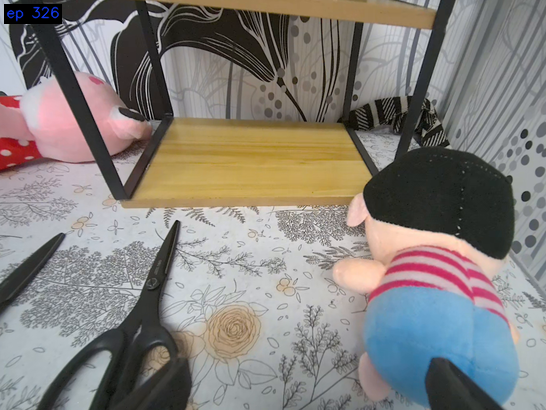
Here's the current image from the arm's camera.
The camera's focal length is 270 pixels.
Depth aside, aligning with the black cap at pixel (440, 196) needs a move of 9.0 cm to the right and 2.0 cm up.
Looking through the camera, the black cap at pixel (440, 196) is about 18.4 cm away.
